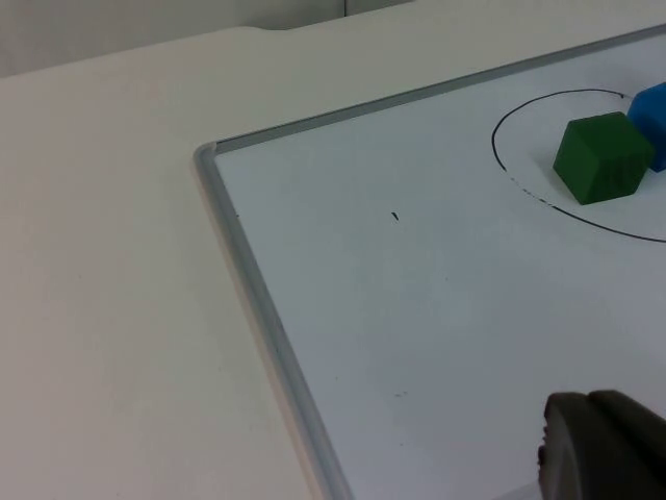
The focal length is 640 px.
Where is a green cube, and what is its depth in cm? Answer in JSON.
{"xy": [605, 155], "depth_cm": 49.2}
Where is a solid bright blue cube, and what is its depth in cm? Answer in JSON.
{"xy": [646, 114], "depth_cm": 53.1}
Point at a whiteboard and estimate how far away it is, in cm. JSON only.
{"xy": [433, 281], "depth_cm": 48.0}
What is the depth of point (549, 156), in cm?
56.8
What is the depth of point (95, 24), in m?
0.679
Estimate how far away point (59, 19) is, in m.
0.662
